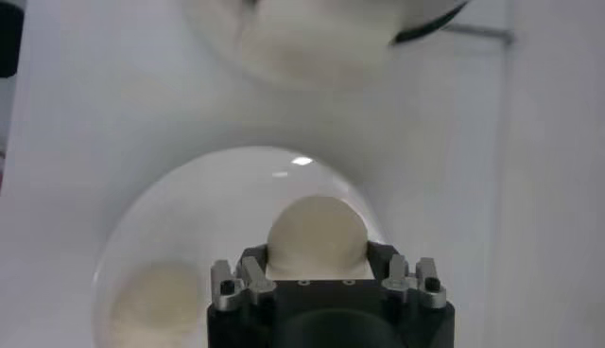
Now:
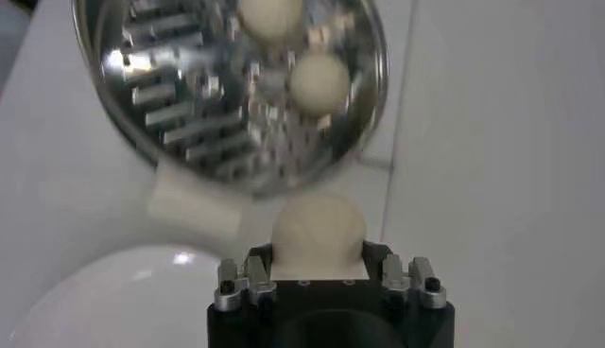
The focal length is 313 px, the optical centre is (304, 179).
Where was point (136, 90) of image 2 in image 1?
out of view
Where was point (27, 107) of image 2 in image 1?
out of view
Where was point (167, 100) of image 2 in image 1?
out of view
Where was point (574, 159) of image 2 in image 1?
out of view
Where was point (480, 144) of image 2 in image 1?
out of view
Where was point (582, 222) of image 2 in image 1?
out of view
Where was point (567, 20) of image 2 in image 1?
out of view
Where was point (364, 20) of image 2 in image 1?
out of view
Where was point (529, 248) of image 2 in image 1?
out of view
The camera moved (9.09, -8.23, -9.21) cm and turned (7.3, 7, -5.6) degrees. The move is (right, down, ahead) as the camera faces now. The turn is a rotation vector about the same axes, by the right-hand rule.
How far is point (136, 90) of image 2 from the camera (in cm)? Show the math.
Same point in image 1: out of view, so can't triangulate
Depth by eye ≈ 30.5 cm
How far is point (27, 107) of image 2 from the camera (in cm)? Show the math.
Same point in image 1: out of view, so can't triangulate
Depth by eye ≈ 39.0 cm
